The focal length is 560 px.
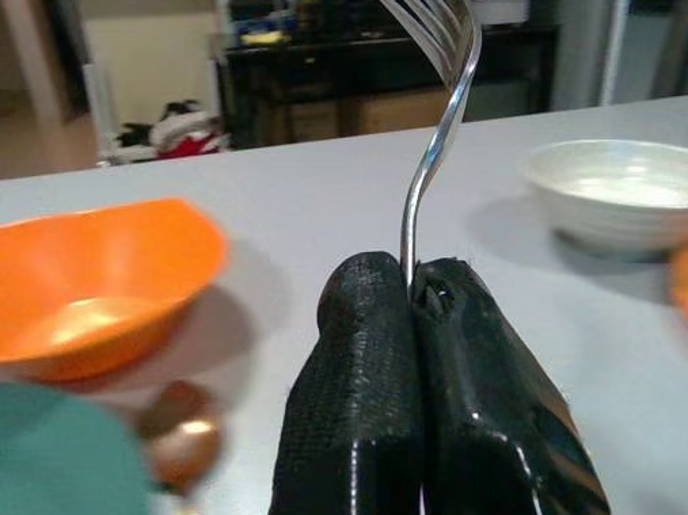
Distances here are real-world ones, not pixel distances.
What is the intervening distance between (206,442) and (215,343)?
0.289 ft

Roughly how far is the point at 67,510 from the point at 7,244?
21.7 cm

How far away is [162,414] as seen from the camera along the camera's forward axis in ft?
0.905

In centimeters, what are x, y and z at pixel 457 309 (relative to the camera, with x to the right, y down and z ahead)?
(1.5, 0.7, 7.2)

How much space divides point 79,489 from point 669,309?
0.341 metres

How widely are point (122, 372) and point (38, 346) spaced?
2.41 inches

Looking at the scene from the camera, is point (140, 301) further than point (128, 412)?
Yes

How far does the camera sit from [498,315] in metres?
0.076

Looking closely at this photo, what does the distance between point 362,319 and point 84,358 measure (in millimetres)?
249

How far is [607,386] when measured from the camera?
291 millimetres

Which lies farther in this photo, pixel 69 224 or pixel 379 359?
pixel 69 224

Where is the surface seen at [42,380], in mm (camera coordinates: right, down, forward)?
(-158, 64, 296)

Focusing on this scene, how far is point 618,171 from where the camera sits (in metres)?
0.466

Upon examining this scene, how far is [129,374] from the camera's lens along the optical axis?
0.318m

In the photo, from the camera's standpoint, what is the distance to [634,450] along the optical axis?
25.5 centimetres

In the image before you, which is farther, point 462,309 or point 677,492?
point 677,492

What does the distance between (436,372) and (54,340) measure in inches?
13.12

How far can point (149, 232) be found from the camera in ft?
1.276

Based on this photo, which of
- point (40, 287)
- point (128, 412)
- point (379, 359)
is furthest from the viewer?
point (40, 287)

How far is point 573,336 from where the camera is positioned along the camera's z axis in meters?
0.331

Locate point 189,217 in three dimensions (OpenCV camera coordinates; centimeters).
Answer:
(-10.6, -2.7, 38.2)

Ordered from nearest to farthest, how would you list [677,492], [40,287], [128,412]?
[677,492] < [128,412] < [40,287]

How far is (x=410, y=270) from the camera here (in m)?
0.088
